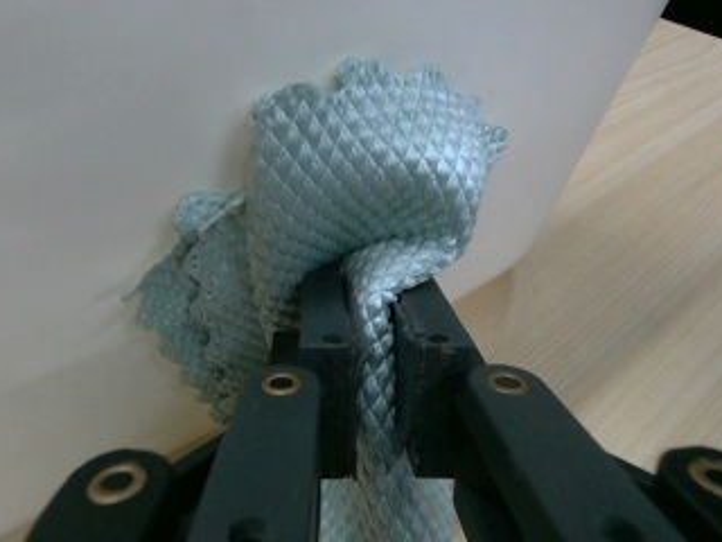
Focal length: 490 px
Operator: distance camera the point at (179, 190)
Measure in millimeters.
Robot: 84 mm
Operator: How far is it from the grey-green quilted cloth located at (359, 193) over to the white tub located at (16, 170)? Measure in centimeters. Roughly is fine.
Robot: 5 cm
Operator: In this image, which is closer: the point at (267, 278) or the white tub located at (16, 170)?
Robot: the white tub located at (16, 170)
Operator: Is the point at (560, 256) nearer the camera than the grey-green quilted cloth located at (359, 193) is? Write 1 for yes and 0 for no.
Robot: 0
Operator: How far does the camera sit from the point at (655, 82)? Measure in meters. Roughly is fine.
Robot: 0.32 m
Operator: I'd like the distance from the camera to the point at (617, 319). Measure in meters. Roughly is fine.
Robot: 0.20 m
